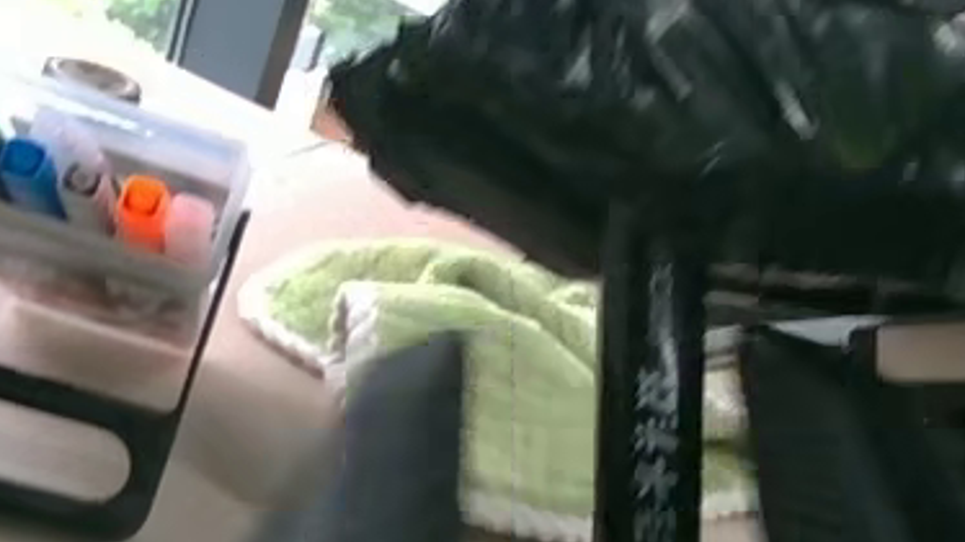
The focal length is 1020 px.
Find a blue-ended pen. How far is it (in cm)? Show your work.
Location: (27, 174)
Edge pixels: (18, 137), (33, 210)
Span in pixels = sqrt((33 - 18)^2 + (210 - 137)^2) = 75 px
Actual span ≈ 1.7 cm
Distance = focal length * actual span / span in pixels = 1020 * 1.7 / 75 = 23.1 cm
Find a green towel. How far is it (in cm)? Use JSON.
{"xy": [347, 303], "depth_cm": 33.7}
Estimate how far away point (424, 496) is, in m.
0.081
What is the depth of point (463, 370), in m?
0.102
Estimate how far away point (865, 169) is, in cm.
8.8
